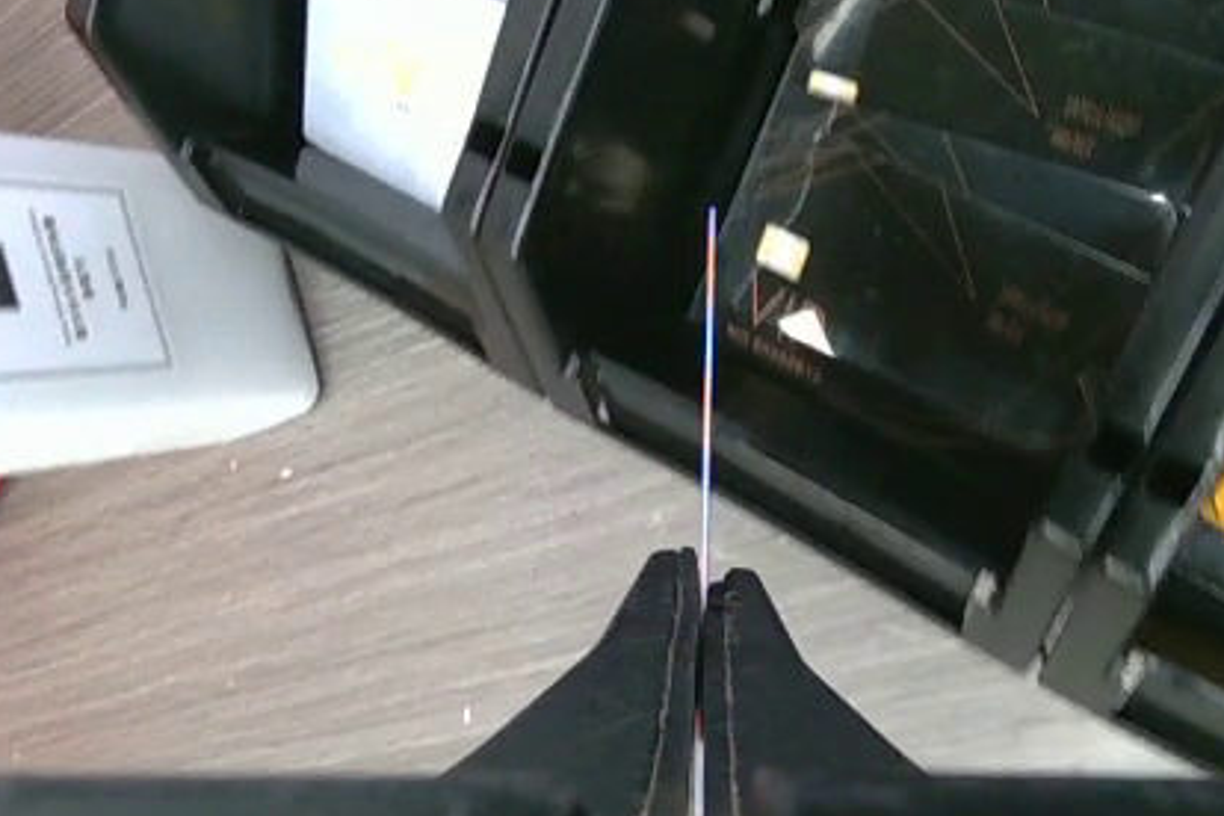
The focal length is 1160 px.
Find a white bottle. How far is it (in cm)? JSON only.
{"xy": [4, 303], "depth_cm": 25.0}
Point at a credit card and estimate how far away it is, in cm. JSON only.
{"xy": [1018, 78], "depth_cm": 22.6}
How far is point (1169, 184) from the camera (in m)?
0.217
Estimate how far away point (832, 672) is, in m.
0.277
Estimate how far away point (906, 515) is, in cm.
22.3
